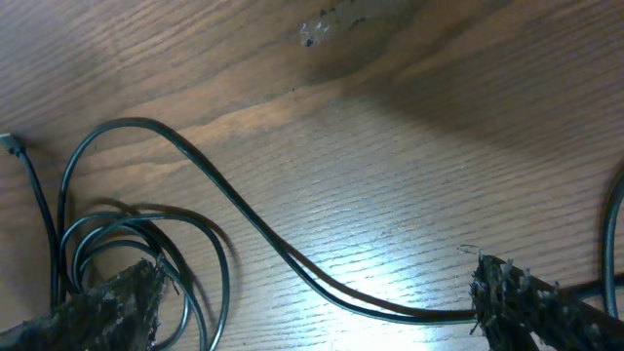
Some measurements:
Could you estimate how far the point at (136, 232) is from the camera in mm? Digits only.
228
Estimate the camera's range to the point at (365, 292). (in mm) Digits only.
190
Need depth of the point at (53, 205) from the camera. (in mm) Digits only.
252
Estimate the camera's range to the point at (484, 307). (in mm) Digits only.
90
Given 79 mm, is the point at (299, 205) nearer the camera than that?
no
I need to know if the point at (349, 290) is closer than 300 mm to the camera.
yes
